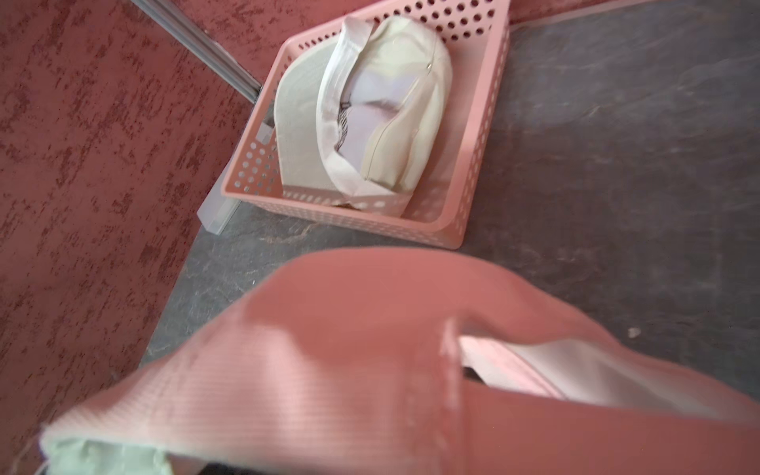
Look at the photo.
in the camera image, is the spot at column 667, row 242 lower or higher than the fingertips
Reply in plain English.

In the camera image, the spot at column 667, row 242 appears higher than the fingertips.

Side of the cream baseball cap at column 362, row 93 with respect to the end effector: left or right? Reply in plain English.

Left, judging by the image.

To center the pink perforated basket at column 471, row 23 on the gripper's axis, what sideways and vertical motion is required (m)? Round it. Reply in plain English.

It's 0.11 metres right and 0.15 metres up.

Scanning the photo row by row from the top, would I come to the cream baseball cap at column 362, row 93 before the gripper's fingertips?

Yes.

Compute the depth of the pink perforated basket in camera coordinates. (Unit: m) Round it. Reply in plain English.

That's 0.30 metres.

